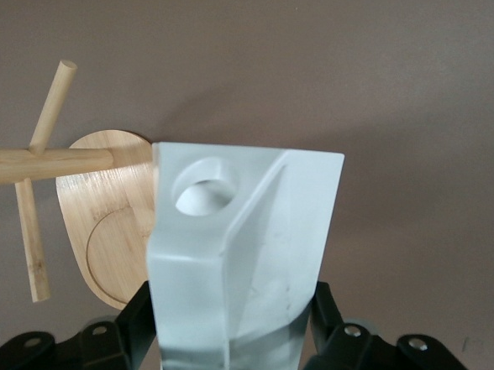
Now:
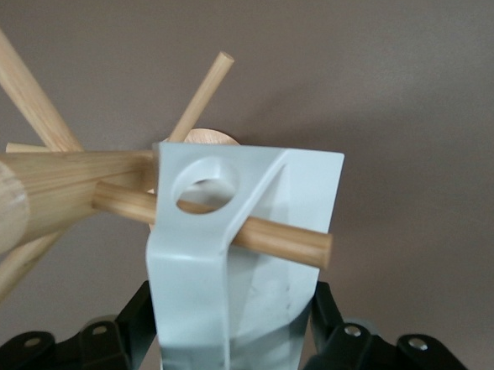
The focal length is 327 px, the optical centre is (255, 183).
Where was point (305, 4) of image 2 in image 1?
[216, 13]
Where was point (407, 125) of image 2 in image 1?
[316, 130]
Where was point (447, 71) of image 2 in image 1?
[354, 79]
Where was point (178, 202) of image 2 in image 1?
moved
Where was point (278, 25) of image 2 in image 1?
[190, 32]
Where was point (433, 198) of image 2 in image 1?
[341, 202]
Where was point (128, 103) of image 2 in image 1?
hidden
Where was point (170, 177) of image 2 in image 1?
moved
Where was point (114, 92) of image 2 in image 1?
[34, 93]
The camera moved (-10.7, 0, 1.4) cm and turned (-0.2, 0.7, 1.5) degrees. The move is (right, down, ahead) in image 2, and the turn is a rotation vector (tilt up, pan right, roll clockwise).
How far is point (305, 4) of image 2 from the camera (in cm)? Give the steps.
Match in image 1: (216, 13)
Lens distortion: small
Without the rotation = (216, 13) rotated by (0.2, -0.7, -1.5) degrees = (207, 12)
Parallax in x = 207 − 305 = -98 px
Pixels from centre = 207 − 255 = -48 px
Depth = (focal length × move right − pixels from centre × move ahead) / parallax = (327 × (-10.7) − (-48) × 1.4) / (-98) = (-3498.9 − (-67.2)) / (-98) = -3431.7 / (-98) = 35.0 cm
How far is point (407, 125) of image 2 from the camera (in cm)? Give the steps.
Match in image 1: (316, 130)
Lens distortion: small
Without the rotation = (316, 130) rotated by (0.2, -0.7, -1.5) degrees = (310, 127)
Parallax in x = 310 − 407 = -97 px
Pixels from centre = 310 − 255 = 55 px
Depth = (focal length × move right − pixels from centre × move ahead) / parallax = (327 × (-10.7) − 55 × 1.4) / (-97) = (-3498.9 − 77) / (-97) = -3575.9 / (-97) = 36.9 cm
